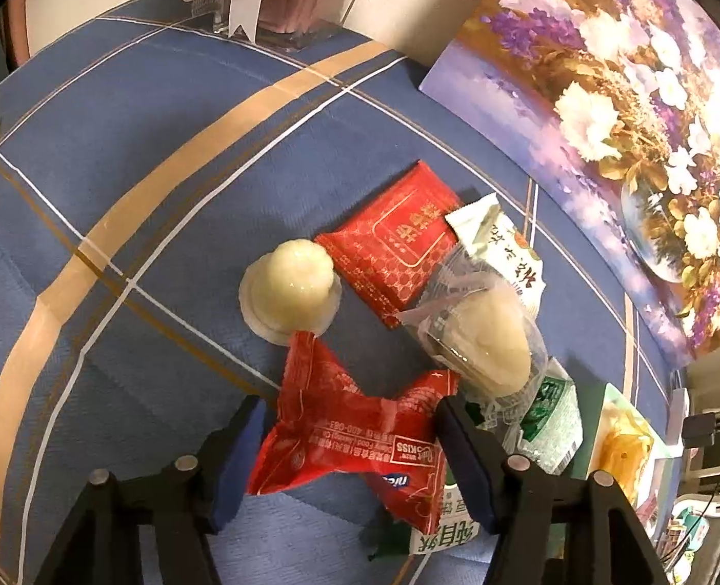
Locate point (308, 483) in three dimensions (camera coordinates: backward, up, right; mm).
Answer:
(-119, -84, -22)

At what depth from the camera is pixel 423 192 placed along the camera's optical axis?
19.5cm

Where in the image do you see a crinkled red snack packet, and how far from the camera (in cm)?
(344, 430), 9.5 cm

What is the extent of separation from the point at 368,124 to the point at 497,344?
0.183 metres

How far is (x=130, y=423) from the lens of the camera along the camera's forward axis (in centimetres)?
10.0

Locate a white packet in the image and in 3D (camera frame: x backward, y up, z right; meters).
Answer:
(501,245), at (-0.192, 0.032, 0.094)

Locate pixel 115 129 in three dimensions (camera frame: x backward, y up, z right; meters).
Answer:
(-0.144, 0.117, -0.163)

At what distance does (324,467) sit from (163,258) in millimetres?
120

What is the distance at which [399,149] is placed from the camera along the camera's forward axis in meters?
0.218

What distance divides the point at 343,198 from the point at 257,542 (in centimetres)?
18.7

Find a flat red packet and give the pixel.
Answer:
(394, 237)

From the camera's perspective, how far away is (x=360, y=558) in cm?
11.1

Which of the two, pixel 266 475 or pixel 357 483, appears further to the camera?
pixel 357 483

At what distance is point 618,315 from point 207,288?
0.396 meters

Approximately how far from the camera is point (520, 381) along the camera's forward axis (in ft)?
0.463

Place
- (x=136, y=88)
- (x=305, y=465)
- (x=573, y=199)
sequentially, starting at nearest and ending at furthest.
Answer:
1. (x=305, y=465)
2. (x=136, y=88)
3. (x=573, y=199)

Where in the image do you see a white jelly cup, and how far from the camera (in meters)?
(291, 287), 0.117 meters

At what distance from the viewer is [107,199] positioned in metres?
0.129

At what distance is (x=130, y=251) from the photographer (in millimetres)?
126

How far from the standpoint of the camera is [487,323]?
13.8 centimetres

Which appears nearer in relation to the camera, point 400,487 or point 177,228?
point 400,487

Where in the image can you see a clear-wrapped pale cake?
[484, 335]
